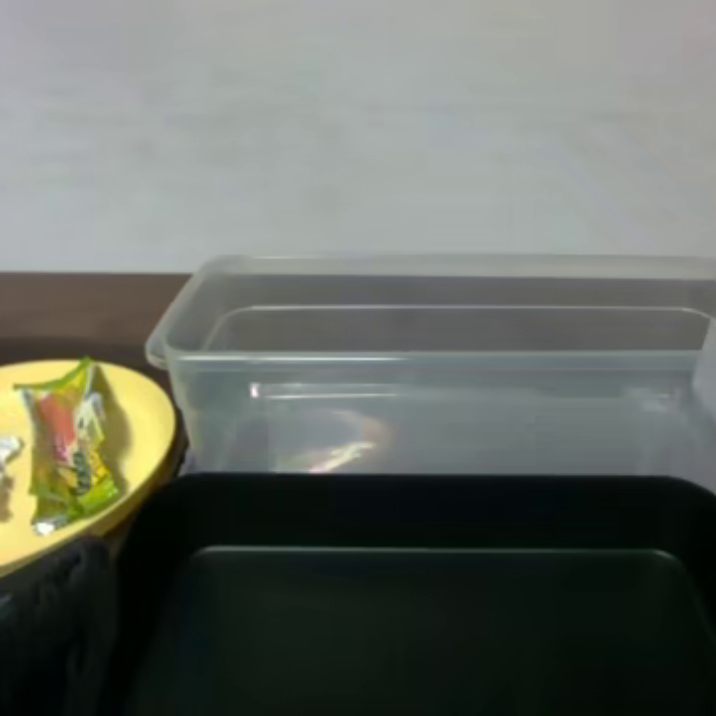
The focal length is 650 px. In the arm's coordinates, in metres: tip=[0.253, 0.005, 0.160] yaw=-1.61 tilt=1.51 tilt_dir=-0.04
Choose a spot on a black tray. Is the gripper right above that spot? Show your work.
Black tray: pixel (428, 599)
Where the gripper would land: below the picture
Error right in the picture ≈ 0.003 m
Error up in the picture ≈ 0.137 m
Picture right, in the arm's axes = (cos(yaw), sin(yaw)) = (cos(-1.61), sin(-1.61)) = (-0.039, -0.999)
Picture up, in the arm's axes = (-sin(yaw), cos(yaw)) = (0.999, -0.039)
Move = error right × picture right + error up × picture up = 0.003 × (-0.039, -0.999) + 0.137 × (0.999, -0.039) = (0.137, -0.008) m
Goal = tip + move = (0.253, 0.005) + (0.137, -0.008) = (0.390, -0.003) m
Length of the move = √(0.137² + (-0.008)²) = 0.137 m
Lined up (within 0.02 m)? 0.137 ≥ 0.02, so no
